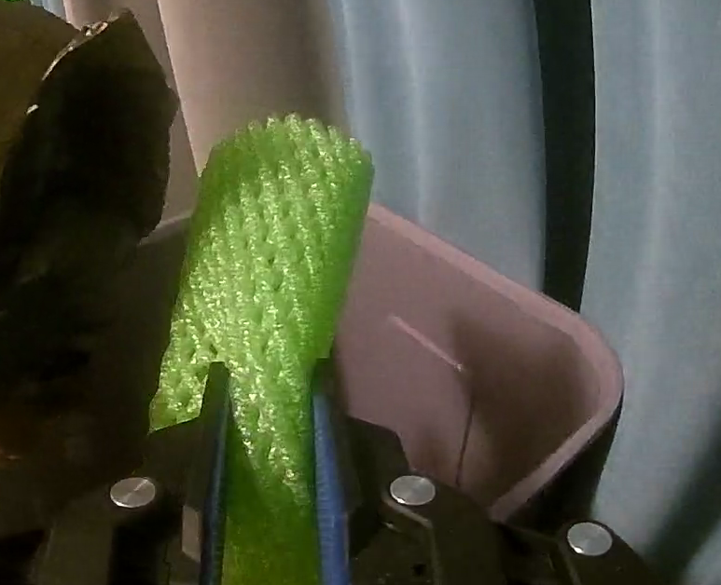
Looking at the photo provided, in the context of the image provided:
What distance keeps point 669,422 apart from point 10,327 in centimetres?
20.3

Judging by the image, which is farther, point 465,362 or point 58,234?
point 465,362

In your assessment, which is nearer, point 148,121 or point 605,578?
point 605,578

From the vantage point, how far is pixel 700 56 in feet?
0.413

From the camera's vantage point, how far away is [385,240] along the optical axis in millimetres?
329

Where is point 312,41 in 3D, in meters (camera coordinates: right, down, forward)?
(-0.027, -0.156, 0.336)

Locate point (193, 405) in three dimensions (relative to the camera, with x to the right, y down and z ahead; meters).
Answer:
(-0.036, 0.025, 0.120)

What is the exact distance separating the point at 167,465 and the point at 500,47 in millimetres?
202

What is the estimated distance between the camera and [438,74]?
9.94 inches

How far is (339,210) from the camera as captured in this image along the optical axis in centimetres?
13.8

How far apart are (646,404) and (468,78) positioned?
15.2 cm

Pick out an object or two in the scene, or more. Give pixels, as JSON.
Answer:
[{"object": "green foam net sleeve", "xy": [267, 268]}]

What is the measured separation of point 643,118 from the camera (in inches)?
6.45

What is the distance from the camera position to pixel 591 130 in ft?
0.767

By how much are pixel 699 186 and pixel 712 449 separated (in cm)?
9.2

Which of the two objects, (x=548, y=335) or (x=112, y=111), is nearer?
(x=112, y=111)

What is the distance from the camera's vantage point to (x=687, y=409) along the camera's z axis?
0.552ft

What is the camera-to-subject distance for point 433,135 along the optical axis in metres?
0.279
